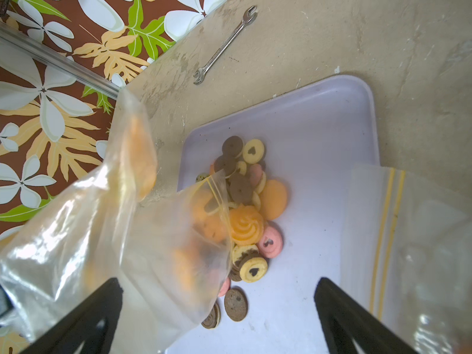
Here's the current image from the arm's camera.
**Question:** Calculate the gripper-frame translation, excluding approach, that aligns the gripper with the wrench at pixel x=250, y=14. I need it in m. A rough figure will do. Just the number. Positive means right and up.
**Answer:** [+0.05, +0.16]

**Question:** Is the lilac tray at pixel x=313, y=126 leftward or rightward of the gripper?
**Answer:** right

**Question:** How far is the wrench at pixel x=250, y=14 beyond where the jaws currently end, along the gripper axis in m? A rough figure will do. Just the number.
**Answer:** 0.34

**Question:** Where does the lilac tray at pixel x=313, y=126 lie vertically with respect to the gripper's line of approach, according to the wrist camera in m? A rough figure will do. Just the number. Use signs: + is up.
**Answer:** +0.04

